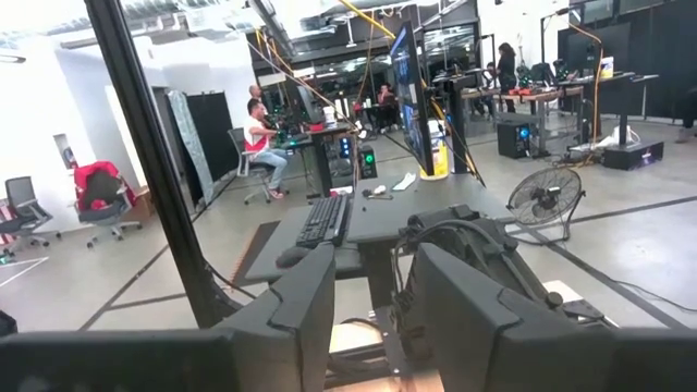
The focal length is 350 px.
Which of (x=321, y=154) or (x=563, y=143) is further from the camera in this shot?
(x=563, y=143)

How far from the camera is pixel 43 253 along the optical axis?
15.235 ft

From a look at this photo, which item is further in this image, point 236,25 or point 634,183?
point 236,25

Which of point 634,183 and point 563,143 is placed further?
point 563,143

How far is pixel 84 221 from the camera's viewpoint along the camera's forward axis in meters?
4.578

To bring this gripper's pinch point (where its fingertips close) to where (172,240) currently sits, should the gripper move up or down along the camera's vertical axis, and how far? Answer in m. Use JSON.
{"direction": "down", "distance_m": 0.049}

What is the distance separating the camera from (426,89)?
3.658 feet

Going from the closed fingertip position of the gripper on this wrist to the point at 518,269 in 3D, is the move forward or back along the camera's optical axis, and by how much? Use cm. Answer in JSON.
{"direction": "forward", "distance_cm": 22.1}

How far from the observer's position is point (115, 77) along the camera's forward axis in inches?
19.44

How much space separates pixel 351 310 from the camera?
2329 mm

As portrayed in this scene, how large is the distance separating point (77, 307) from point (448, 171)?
3334 millimetres

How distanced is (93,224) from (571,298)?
19.606 ft

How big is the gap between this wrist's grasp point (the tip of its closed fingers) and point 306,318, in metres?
0.050

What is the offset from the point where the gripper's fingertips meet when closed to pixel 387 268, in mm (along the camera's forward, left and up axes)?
(881, -108, -178)

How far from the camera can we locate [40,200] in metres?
4.707

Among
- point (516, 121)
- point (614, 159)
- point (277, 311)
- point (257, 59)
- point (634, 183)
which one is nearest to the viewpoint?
point (277, 311)

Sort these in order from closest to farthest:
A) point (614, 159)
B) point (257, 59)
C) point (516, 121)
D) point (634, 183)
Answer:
point (634, 183) → point (614, 159) → point (516, 121) → point (257, 59)

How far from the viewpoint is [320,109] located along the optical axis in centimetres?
394.2

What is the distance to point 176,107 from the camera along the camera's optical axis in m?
5.276

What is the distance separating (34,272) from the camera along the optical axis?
13.113 feet

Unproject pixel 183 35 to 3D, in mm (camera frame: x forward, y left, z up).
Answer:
(5394, 2494, 2516)

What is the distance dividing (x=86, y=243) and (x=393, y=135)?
4.675 metres

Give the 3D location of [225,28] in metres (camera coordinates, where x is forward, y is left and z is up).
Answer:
(5.200, 1.769, 2.519)

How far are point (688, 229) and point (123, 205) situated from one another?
5978mm

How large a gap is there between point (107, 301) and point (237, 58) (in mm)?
4051

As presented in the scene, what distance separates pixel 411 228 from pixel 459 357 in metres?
0.381

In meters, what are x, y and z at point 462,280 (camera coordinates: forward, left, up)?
(0.078, -0.026, -0.018)
